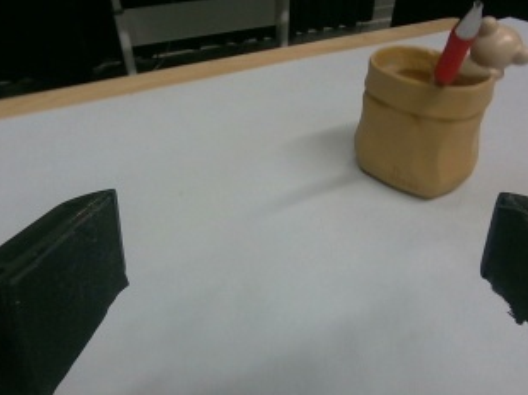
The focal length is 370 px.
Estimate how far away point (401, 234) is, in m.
0.226
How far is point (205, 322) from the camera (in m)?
0.180
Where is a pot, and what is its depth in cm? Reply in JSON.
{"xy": [421, 128], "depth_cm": 22.2}
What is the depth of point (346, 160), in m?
0.286
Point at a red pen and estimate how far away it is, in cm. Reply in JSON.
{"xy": [457, 43], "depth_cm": 18.9}
